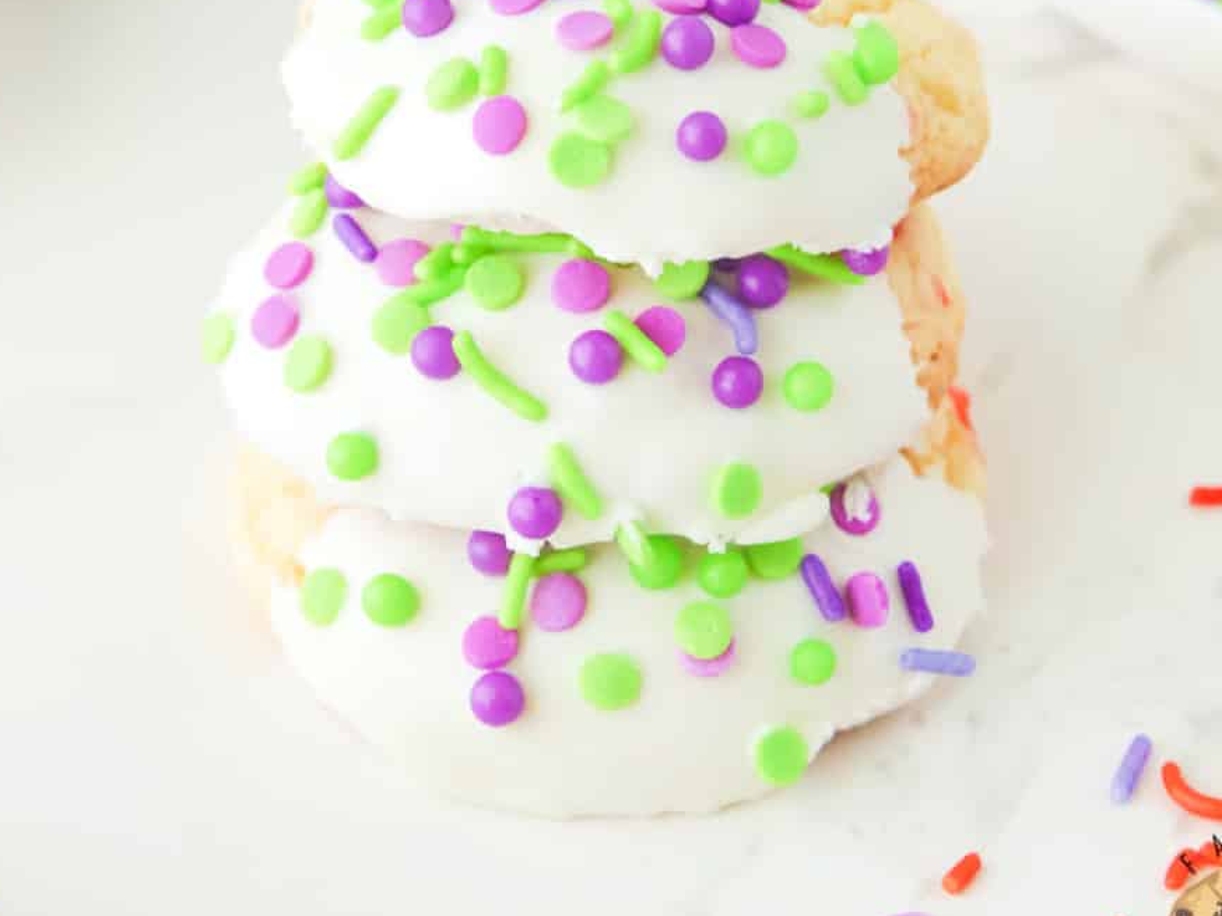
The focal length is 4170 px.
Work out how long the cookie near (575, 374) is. 5.9 centimetres
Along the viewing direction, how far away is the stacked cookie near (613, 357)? 33.3 centimetres
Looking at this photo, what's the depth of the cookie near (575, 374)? 33.4 centimetres
